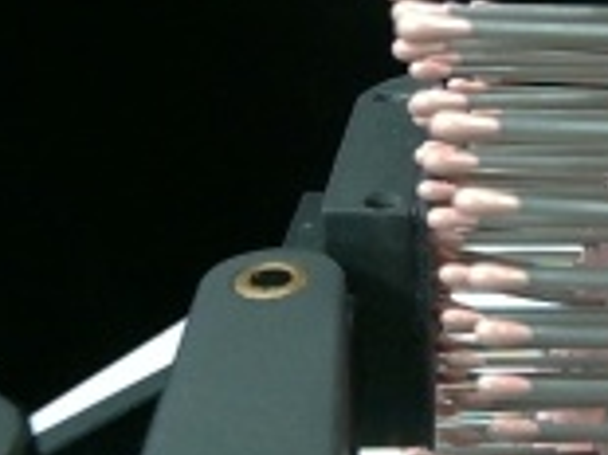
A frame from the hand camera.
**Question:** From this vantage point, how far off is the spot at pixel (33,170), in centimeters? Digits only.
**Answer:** 124.8

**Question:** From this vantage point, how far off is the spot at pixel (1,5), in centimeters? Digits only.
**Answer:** 114.9

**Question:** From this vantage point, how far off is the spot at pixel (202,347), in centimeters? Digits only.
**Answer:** 7.1

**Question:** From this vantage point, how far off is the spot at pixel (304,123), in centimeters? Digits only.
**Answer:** 132.4

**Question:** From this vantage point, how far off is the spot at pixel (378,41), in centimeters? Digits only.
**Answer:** 130.1

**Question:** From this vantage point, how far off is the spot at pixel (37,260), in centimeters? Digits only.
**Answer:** 129.7

